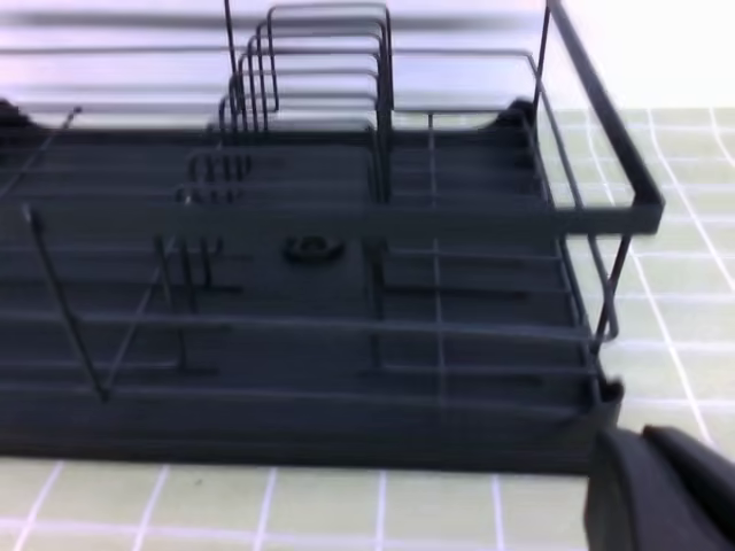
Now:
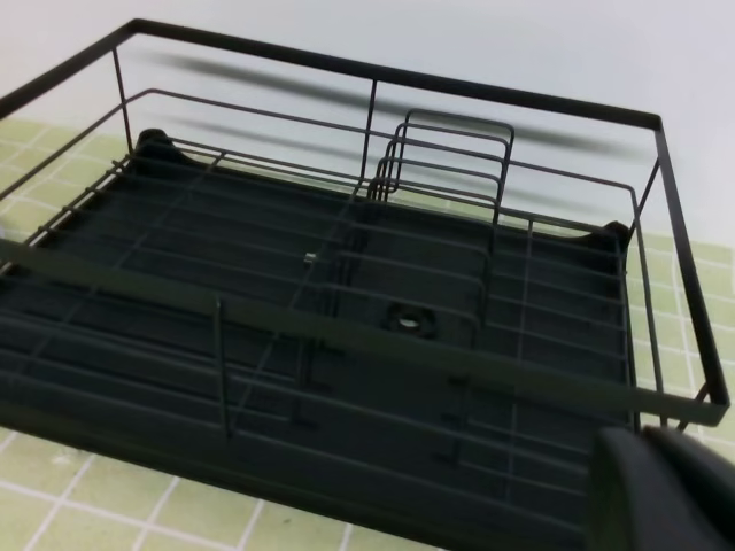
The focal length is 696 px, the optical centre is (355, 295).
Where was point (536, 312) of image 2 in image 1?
[450, 203]
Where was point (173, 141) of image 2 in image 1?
[20, 108]
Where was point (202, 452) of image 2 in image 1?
[82, 426]
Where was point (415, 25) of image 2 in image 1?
out of view
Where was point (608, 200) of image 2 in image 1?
[509, 81]
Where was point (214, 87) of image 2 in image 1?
[49, 37]
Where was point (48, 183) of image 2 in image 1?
out of view
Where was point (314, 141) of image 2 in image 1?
[177, 77]
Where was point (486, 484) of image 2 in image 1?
[421, 389]
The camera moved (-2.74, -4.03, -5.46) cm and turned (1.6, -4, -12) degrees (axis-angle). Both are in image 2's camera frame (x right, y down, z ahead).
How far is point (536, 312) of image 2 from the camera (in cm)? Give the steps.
Match in image 1: (450, 203)
Lens distortion: small
Without the rotation = (450, 203) rotated by (-1.6, 4, 12) degrees = (515, 249)
Disparity in y = 249 - 312 = -63 px
Pixels from centre = 249 - 295 = -46 px
Depth = (focal length * move down - pixels from centre * move ahead) / disparity = (696 * (-4.03) - (-46) * (-5.46)) / (-63) = (-2804.88 - 251.16) / (-63) = -3056.04 / (-63) = 48.5 cm
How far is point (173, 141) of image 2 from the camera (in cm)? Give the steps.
Match in image 1: (20, 108)
Lens distortion: small
Without the rotation = (20, 108) rotated by (-1.6, 4, 12) degrees = (122, 75)
Disparity in y = 75 - 141 = -66 px
Pixels from centre = 75 - 295 = -220 px
Depth = (focal length * move down - pixels from centre * move ahead) / disparity = (696 * (-4.03) - (-220) * (-5.46)) / (-66) = (-2804.88 - 1201.2) / (-66) = -4006.08 / (-66) = 60.7 cm
